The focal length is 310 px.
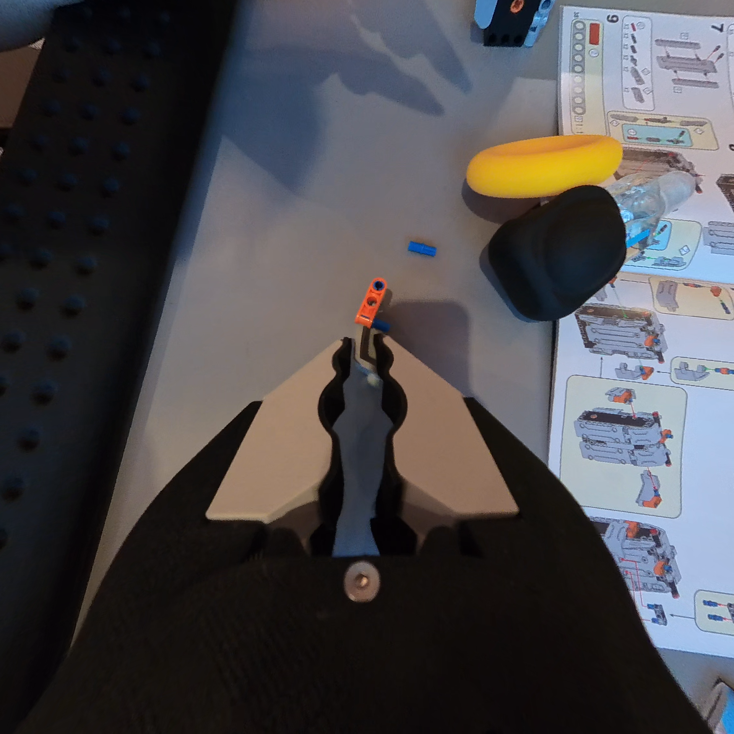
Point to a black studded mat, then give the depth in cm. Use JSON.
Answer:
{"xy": [79, 238], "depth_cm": 15.8}

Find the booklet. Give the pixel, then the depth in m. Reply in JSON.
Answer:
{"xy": [635, 397], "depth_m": 0.159}

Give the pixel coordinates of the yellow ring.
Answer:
[544,164]

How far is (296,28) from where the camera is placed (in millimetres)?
201

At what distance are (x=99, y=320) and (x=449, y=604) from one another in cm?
18.9

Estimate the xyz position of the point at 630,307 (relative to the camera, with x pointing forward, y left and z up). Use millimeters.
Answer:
(164, -140, 31)

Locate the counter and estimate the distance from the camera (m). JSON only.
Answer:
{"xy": [297, 198], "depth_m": 0.184}

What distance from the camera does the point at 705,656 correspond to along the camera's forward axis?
144mm

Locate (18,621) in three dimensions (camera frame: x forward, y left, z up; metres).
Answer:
(0.133, 0.150, -0.110)

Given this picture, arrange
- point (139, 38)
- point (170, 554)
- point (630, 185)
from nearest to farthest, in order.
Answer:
1. point (170, 554)
2. point (630, 185)
3. point (139, 38)

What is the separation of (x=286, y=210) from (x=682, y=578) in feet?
0.921

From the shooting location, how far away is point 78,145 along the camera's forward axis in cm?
16.6

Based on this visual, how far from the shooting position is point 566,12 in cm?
19.9

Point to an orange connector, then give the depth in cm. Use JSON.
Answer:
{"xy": [371, 304], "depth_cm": 14.2}

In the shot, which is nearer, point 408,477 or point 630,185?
point 408,477

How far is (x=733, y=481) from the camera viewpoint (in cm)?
15.4

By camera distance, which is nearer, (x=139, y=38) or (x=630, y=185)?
(x=630, y=185)

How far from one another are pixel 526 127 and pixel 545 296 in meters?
0.127

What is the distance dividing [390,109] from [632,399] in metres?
0.218

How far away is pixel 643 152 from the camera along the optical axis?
0.576 ft

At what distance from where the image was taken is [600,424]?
159mm

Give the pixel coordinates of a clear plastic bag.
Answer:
[651,198]

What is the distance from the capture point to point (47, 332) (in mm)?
150
